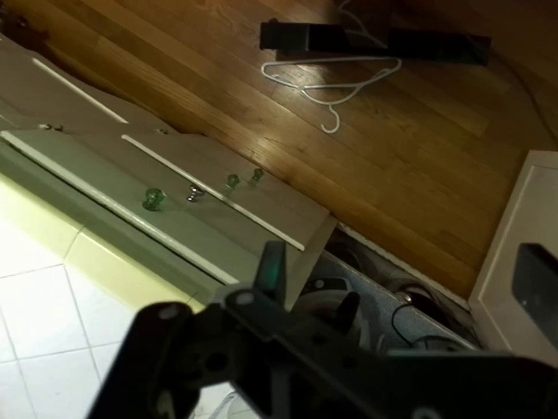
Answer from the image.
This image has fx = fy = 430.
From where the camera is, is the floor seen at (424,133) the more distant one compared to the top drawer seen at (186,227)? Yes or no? yes
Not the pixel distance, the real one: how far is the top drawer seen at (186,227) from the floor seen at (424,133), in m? about 0.85 m
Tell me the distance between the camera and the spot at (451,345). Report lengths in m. about 0.97 m
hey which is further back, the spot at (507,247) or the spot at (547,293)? the spot at (507,247)
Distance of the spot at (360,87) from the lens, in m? about 1.27 m
